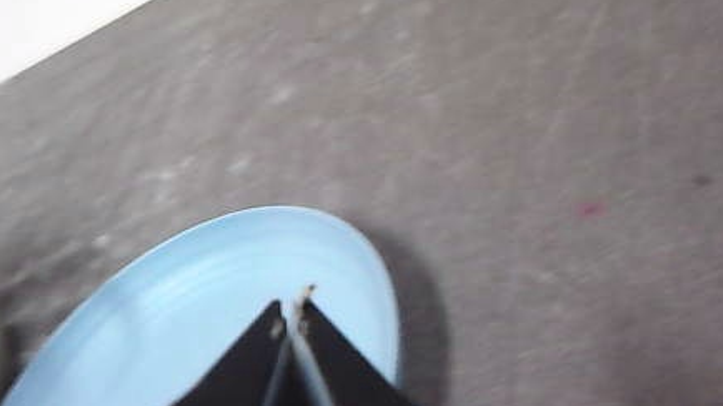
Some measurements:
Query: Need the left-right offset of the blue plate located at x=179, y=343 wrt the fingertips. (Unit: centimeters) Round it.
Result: Left: 5 centimeters
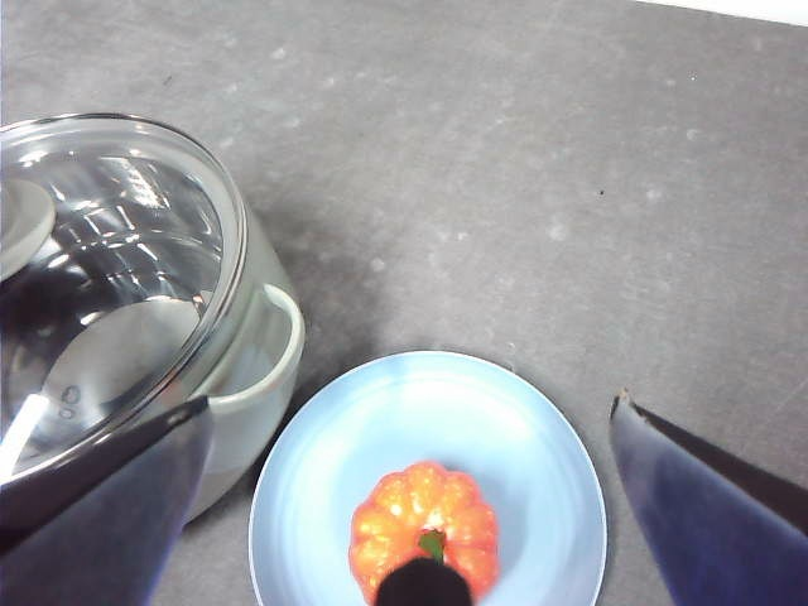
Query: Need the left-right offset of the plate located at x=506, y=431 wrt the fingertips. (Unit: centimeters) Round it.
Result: Right: 6 centimeters
